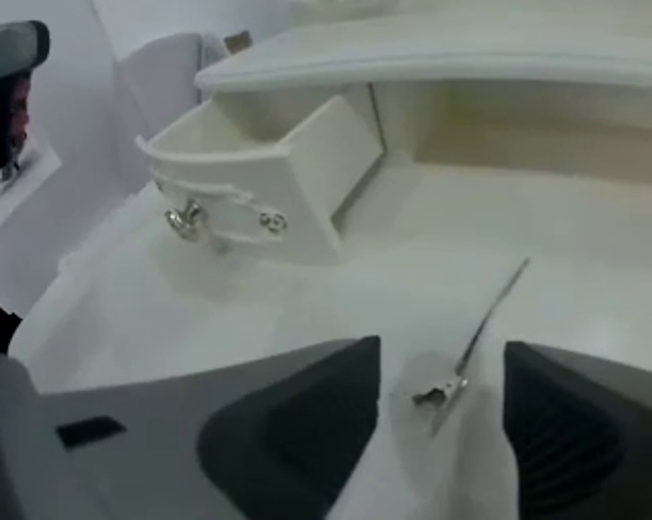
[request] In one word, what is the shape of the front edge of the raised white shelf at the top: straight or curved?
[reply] Curved
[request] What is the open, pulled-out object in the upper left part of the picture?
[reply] It is a small white drawer.
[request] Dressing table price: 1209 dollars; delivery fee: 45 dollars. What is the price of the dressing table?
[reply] The dressing table costs 1209 dollars.
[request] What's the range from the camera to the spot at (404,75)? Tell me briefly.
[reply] Measured from the camera, the spot at (404,75) is 13.1 cm away.
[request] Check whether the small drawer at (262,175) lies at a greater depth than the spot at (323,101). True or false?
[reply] false
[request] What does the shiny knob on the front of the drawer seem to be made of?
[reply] Silvery metal
